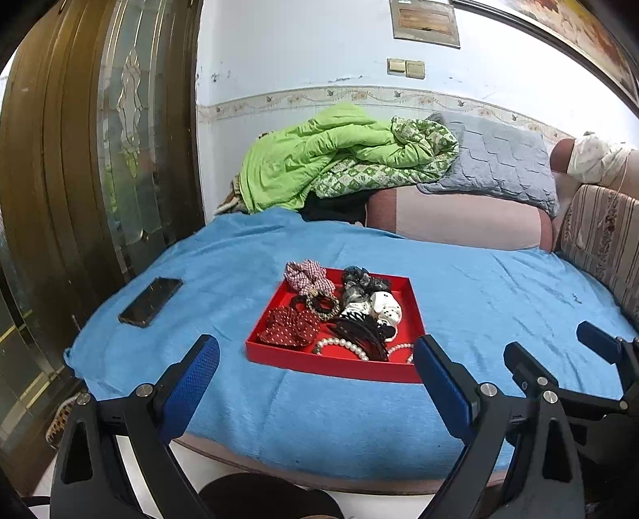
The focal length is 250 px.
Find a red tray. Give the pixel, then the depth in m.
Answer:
(331,366), 0.277 m

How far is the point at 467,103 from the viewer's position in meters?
0.804

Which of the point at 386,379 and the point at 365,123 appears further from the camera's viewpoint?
the point at 365,123

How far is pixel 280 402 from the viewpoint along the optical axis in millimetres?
248

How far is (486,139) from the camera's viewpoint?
0.725 meters

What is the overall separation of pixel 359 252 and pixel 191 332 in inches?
17.92

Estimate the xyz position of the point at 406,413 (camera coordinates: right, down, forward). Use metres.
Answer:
(0.100, 0.174, 0.231)

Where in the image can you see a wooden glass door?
[77,158]

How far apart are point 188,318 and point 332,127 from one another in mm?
806

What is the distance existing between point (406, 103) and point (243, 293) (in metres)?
1.008

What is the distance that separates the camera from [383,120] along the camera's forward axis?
93.5cm

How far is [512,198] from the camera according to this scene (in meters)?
0.716

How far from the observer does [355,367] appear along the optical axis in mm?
271

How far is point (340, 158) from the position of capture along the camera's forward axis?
869 millimetres

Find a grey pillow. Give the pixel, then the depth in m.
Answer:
(492, 158), 0.711 m

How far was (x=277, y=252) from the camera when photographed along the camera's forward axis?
2.034 ft

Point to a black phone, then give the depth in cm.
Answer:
(151,300), 39.5 cm

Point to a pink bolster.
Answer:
(461, 223)

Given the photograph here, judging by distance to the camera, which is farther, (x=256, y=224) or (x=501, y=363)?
(x=256, y=224)

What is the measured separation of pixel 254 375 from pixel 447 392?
10.42 inches

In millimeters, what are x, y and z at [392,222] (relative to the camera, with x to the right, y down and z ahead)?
(250, -128, 814)

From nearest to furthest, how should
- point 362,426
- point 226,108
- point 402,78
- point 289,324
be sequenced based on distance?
point 362,426 < point 289,324 < point 402,78 < point 226,108
